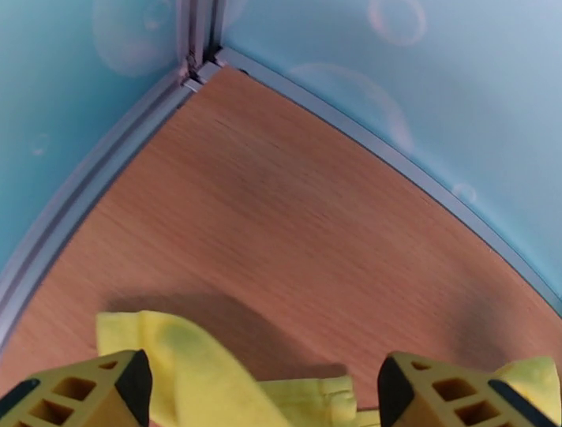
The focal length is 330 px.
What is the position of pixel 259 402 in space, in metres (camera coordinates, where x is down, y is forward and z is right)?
(0.108, 0.167, -0.012)

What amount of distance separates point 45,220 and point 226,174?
0.159 meters

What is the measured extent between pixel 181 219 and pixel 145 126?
0.094 meters

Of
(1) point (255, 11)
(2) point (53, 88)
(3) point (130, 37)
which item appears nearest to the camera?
(2) point (53, 88)

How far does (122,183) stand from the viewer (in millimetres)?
231

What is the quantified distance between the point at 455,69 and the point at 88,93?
0.968ft

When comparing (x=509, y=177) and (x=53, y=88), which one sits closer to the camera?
(x=53, y=88)

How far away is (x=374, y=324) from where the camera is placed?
8.95 inches

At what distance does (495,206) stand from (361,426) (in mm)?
265

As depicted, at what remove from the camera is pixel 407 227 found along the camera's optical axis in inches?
10.18

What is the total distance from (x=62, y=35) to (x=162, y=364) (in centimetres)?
22.5

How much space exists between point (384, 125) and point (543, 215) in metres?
0.214

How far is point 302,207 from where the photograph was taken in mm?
249

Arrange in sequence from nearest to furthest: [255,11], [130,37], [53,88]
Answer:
1. [53,88]
2. [130,37]
3. [255,11]

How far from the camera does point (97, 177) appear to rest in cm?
23.7

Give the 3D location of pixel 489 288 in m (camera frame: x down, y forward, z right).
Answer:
(0.069, 0.254, 0.194)

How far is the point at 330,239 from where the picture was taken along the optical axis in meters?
0.244

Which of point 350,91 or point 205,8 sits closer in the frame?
point 205,8

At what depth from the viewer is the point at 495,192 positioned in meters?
0.297

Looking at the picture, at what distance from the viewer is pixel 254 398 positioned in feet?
0.549

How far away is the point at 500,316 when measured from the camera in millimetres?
247

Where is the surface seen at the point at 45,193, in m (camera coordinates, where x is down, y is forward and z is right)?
(-0.016, 0.224, -0.197)

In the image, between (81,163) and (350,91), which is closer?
(81,163)
